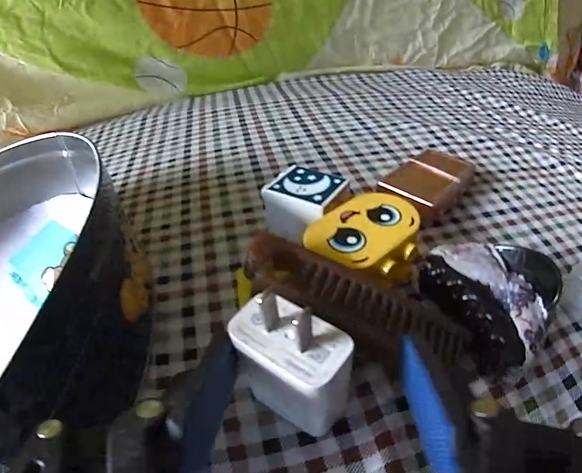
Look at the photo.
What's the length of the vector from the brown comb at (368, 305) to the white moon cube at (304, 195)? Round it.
3 in
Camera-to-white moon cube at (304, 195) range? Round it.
7 in
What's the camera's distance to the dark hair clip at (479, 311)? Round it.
5 in
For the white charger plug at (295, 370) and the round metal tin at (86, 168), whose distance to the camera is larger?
The round metal tin
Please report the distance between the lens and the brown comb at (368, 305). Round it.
5 in
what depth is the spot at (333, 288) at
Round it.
5 in
